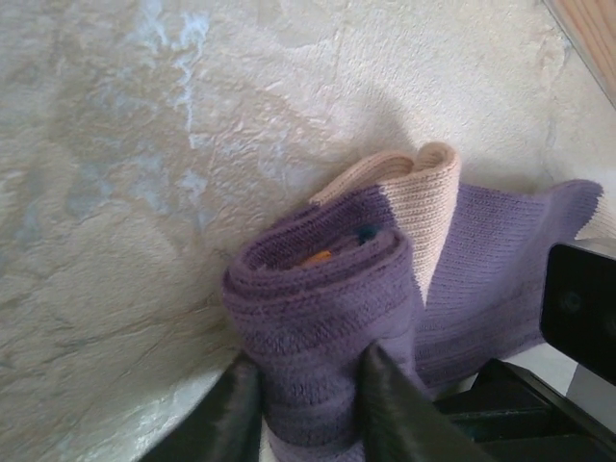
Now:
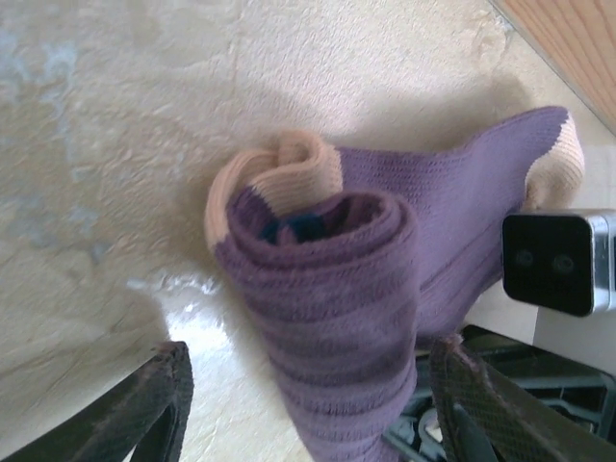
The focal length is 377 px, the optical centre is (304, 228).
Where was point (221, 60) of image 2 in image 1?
[328, 45]
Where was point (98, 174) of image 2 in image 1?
[212, 143]
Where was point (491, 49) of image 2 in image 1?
[551, 63]
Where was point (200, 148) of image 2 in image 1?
[301, 128]
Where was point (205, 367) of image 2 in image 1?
hidden
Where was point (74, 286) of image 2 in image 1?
[177, 253]
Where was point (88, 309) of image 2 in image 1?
[185, 278]
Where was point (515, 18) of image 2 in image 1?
[576, 36]
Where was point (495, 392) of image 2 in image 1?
on the gripper
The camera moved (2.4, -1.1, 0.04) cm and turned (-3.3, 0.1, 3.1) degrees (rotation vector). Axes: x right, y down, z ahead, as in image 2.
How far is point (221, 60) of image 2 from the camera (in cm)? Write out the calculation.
In image 1: (328, 45)
Lens distortion: small
With the camera's turn undone = (328, 45) rotated by (3.3, -0.1, -3.1) degrees = (317, 16)
Disparity in x = 317 − 221 = 96 px
Pixels from centre = 317 − 304 = 13 px
Depth = (focal length × move right − pixels from centre × move ahead) ÷ disparity = (377 × 2.4 − 13 × 0.04) ÷ 96 = (904.8 − 0.52) ÷ 96 = 904.28 ÷ 96 = 9.4 cm
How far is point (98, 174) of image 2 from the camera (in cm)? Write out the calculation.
In image 1: (212, 143)
Lens distortion: small
With the camera's turn undone = (212, 143) rotated by (3.3, -0.1, -3.1) degrees = (205, 125)
Disparity in x = 205 − 98 = 107 px
Pixels from centre = 205 − 304 = -99 px
Depth = (focal length × move right − pixels from centre × move ahead) ÷ disparity = (377 × 2.4 − (-99) × 0.04) ÷ 107 = (904.8 − (-3.96)) ÷ 107 = 908.76 ÷ 107 = 8.5 cm
